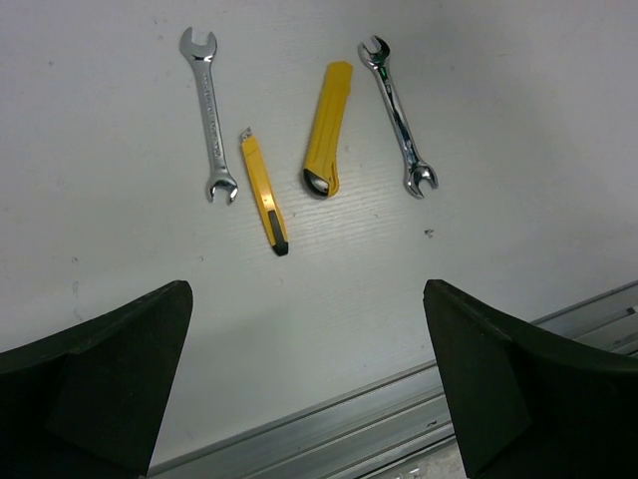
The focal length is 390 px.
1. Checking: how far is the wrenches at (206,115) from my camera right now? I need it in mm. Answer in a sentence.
Along the camera's viewing axis, the wrenches at (206,115) is 316 mm out.
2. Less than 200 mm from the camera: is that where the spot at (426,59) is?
no
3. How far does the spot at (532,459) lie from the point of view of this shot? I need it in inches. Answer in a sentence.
From the lens, the spot at (532,459) is about 3.0 in away.
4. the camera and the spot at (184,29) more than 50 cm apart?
no
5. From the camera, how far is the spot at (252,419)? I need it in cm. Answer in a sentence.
The distance from the camera to the spot at (252,419) is 31.3 cm.
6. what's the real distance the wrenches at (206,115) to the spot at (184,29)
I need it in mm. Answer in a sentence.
Taking depth into account, the wrenches at (206,115) and the spot at (184,29) are 74 mm apart.
